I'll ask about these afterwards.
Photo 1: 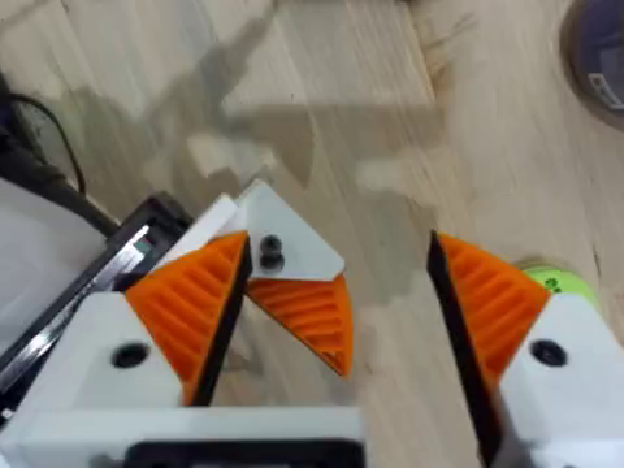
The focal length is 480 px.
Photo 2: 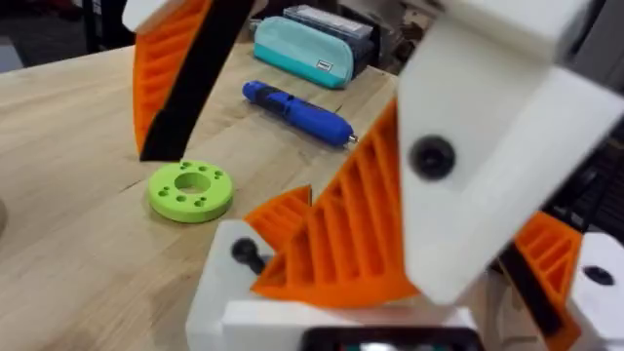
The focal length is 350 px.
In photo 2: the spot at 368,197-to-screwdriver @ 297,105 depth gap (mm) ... 438
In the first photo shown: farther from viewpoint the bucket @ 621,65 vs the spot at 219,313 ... bucket @ 621,65
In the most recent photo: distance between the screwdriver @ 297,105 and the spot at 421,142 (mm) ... 473
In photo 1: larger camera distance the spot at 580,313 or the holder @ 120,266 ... holder @ 120,266
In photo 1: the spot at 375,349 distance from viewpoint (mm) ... 394
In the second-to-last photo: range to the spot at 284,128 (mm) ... 352
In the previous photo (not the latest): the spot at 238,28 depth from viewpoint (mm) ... 336
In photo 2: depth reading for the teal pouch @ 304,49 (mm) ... 732
